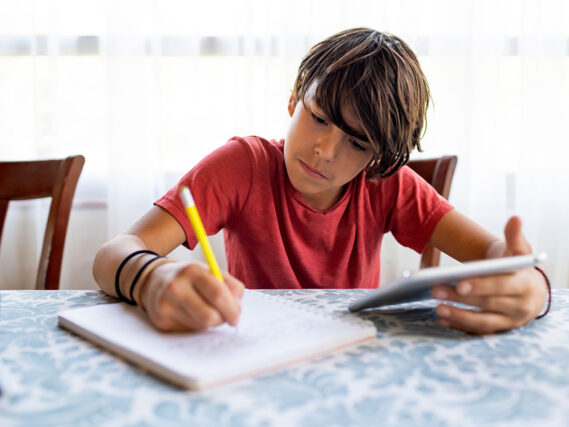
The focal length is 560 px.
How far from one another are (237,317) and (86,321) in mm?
154

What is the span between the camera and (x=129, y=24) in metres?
1.61

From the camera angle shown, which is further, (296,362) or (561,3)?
(561,3)

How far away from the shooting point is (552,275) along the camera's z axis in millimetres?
1812

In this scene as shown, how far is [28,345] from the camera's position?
0.50 m

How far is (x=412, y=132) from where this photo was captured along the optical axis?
3.06 feet

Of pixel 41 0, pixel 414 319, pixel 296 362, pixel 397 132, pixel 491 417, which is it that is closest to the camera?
pixel 491 417

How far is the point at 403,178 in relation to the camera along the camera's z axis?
1.01 metres

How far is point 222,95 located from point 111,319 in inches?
48.1

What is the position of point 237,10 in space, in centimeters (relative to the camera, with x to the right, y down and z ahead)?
(-14, -60, 164)

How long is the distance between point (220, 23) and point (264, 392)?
4.79ft

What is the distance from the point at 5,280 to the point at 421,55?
1.44 m

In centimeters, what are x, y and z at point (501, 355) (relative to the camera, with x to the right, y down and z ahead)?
(19, 13, 49)

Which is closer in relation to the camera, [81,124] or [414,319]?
[414,319]

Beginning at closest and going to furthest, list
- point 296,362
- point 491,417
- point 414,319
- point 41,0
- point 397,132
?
point 491,417 → point 296,362 → point 414,319 → point 397,132 → point 41,0

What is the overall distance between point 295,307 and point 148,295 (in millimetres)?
154

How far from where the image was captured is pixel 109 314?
57 centimetres

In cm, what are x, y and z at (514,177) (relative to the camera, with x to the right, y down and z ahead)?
(75, -12, 180)

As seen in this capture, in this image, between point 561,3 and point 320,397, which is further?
point 561,3

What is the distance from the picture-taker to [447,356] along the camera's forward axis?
48 centimetres

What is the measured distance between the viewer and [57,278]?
0.94m

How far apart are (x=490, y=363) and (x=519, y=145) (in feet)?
4.73

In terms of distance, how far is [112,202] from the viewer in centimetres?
164
